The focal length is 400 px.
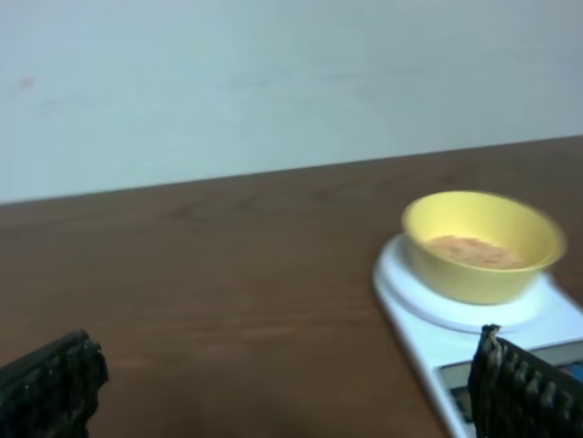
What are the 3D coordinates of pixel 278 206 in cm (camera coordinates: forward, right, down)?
(54.0, -1.8, -1.7)

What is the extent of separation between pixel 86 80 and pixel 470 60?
0.57 meters

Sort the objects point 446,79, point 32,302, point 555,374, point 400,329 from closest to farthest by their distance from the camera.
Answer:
point 555,374 < point 400,329 < point 32,302 < point 446,79

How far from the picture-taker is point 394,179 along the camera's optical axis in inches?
23.65

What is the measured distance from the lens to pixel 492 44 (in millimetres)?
617

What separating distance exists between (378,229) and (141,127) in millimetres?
362

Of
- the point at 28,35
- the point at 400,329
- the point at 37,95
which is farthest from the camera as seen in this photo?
the point at 37,95

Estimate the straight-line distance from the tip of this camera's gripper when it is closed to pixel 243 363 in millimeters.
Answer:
241

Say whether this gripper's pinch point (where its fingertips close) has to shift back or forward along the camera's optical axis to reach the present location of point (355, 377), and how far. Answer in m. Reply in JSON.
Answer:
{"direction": "forward", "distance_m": 0.209}

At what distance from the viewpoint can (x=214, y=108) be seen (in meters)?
0.57

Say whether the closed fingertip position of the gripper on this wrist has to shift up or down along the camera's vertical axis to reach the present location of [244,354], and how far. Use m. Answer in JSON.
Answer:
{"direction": "down", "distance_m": 0.079}

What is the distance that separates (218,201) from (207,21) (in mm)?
239

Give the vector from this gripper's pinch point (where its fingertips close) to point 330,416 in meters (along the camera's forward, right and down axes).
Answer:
(0.182, 0.029, 0.106)

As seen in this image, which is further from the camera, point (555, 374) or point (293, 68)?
point (293, 68)

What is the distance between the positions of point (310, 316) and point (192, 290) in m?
0.12

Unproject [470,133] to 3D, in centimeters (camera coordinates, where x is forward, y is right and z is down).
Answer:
(68.6, 31.2, -14.9)

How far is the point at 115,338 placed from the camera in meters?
0.34

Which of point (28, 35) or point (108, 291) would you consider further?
point (28, 35)

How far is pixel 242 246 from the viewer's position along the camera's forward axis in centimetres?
45.9

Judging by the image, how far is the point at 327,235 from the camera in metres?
0.47

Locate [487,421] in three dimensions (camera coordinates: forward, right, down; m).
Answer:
(0.092, 0.046, 0.048)

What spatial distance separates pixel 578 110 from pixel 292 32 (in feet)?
1.80

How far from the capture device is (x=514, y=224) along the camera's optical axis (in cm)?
35.2

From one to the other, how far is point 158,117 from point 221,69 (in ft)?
0.37

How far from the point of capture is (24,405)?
0.234 ft

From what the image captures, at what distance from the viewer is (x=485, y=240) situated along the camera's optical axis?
0.37 meters

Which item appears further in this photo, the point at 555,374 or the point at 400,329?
the point at 400,329
